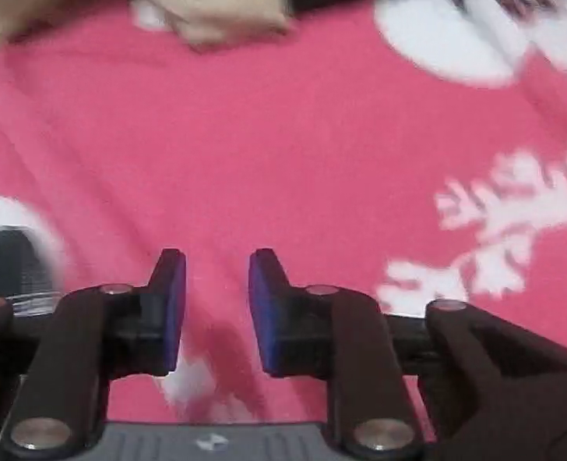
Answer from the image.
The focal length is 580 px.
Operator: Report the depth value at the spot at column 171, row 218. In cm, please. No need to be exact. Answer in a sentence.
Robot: That's 23 cm.
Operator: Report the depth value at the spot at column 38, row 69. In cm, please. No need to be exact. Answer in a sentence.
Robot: That's 32 cm.
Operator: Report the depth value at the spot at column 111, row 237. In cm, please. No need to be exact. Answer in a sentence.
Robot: That's 22 cm.
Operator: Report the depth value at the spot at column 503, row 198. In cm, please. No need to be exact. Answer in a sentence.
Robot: That's 20 cm.
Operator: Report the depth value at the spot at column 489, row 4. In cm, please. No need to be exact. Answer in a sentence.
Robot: That's 27 cm.
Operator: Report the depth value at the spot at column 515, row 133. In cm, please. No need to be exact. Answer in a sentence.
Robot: That's 22 cm.
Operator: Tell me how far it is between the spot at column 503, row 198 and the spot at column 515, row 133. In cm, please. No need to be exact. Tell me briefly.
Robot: Somewhere around 3 cm.
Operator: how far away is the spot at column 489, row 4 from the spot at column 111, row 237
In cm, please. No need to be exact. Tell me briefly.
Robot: approx 22 cm
